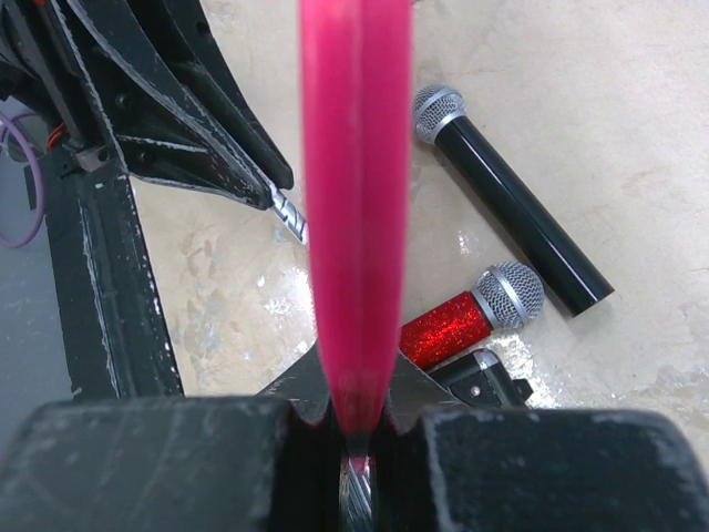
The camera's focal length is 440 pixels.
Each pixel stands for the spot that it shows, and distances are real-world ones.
Input: How far does the point at (29, 139) sit from the point at (156, 362)? Tell me briefly.
Output: ~36.5 centimeters
Input: Pick the farther one: the point at (24, 261) or the point at (156, 362). Tell me briefly.
Output: That would be the point at (24, 261).
Input: Relative to the camera, is the point at (1, 358) nearer than the point at (23, 175)?
Output: yep
Input: Between the point at (219, 211) and the point at (222, 81), what's closest to the camera? Tell me briefly.
Output: The point at (222, 81) is in front.
Input: Looking at this photo, what's the depth of the point at (29, 139)? Tell me briefly.
Output: About 54.6 centimeters from the camera.
